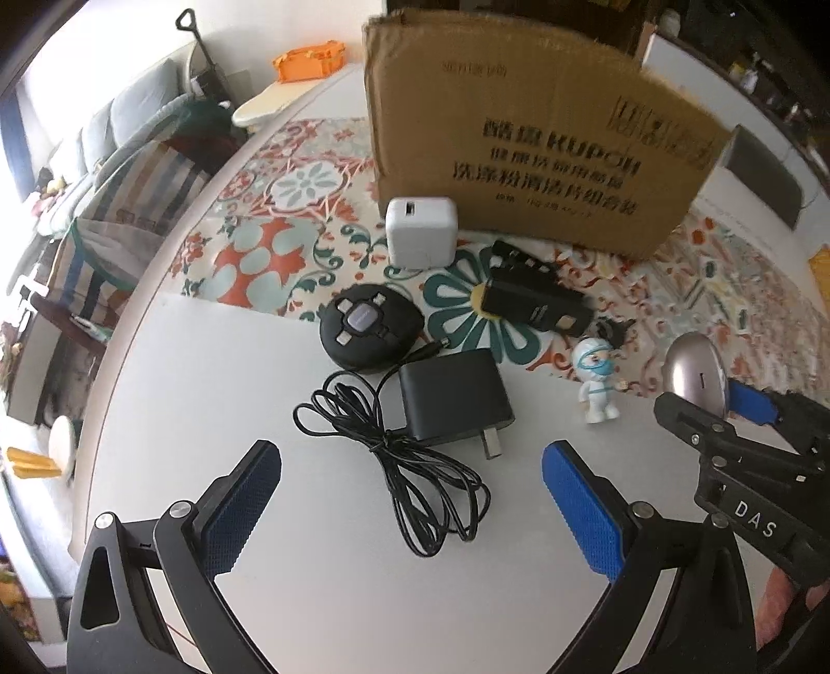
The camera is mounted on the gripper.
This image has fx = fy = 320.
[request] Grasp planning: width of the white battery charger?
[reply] 4.4 cm.
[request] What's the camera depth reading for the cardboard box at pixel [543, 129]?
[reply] 13.9 cm.
